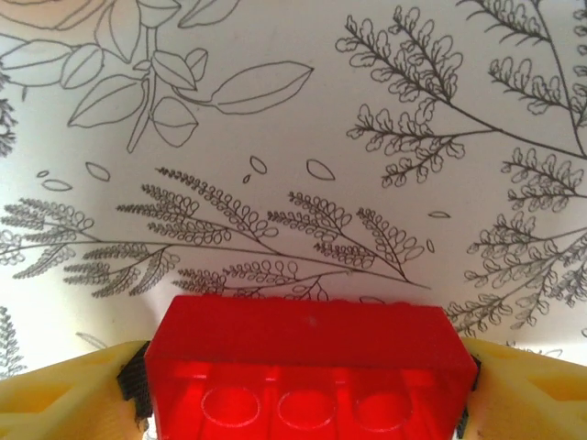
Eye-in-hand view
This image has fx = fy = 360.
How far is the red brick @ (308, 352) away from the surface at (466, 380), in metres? 0.033 meters
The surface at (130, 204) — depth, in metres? 0.080 meters
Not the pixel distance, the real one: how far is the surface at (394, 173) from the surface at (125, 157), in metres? 0.057 meters
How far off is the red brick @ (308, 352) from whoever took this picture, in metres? 0.073 meters
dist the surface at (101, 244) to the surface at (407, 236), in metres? 0.072 meters
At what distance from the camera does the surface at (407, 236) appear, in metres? 0.083 meters
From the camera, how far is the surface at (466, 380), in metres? 0.073 meters
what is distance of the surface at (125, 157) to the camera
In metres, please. 0.075 meters
